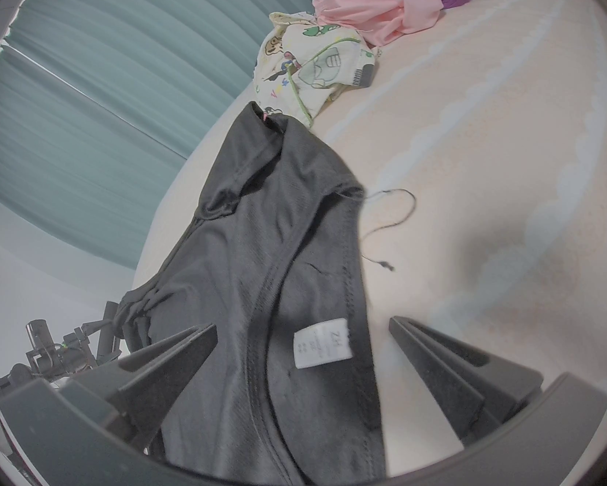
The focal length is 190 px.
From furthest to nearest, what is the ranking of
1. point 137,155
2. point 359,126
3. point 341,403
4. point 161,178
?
point 161,178, point 137,155, point 359,126, point 341,403

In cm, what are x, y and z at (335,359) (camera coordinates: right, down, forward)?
(1.5, 5.4, 8.1)

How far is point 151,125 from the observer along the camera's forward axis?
999 mm

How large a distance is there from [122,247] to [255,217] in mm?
2513

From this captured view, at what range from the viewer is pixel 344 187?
106mm

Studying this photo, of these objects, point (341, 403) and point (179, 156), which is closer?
point (341, 403)

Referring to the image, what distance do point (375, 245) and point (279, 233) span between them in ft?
0.22

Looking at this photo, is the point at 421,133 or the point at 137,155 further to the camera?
the point at 137,155

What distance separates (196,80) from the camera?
0.92m

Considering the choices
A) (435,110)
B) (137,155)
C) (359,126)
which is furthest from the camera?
(137,155)

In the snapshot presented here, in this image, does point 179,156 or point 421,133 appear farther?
point 179,156

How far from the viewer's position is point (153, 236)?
0.65 meters

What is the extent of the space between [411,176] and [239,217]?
14.8 cm

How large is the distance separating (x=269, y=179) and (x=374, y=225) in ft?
0.38

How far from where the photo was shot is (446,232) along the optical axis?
73 mm

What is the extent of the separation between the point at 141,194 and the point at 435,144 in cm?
201.6

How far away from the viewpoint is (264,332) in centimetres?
10.7

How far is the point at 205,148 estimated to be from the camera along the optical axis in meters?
0.59

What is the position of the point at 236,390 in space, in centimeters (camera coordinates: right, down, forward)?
(-4.1, 9.4, 9.9)

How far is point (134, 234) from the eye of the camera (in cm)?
159.5

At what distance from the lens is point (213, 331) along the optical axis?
0.09 meters

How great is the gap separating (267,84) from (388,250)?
0.780ft

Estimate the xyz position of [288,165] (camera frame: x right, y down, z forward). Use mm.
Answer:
(-12, -63, 148)
